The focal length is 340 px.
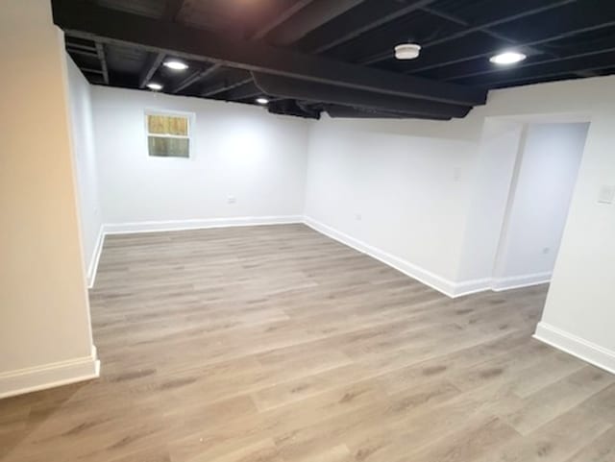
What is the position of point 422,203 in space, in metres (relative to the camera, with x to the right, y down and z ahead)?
(1.47, -0.36, 4.41)

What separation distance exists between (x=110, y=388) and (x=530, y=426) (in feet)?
8.78

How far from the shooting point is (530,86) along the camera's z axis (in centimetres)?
315

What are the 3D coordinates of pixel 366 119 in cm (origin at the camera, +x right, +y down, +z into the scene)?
(90, -170, 526)

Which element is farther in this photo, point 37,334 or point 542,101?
point 542,101

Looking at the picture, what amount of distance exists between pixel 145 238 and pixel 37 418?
3733mm

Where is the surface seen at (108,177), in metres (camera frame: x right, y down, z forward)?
(-3.12, -0.84, 5.39)

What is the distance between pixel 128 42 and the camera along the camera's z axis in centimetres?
189

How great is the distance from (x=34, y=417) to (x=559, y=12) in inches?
142

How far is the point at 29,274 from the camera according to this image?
2.01 meters

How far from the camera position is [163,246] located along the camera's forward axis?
512 cm

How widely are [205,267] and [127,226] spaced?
2.16m

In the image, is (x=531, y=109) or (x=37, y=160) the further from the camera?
(x=531, y=109)

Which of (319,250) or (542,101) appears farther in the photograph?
(319,250)

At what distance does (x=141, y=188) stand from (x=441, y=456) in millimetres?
5452

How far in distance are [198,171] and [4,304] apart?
4258mm

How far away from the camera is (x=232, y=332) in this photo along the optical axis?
2973 millimetres

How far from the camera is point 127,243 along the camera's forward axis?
5.17 m

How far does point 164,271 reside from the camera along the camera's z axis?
420cm

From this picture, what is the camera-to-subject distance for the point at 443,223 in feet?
13.6

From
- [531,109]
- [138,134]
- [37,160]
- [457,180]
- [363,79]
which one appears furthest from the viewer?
[138,134]

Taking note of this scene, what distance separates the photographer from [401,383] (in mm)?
2465

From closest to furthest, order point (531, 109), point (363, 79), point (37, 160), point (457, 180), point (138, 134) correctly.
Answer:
1. point (37, 160)
2. point (363, 79)
3. point (531, 109)
4. point (457, 180)
5. point (138, 134)
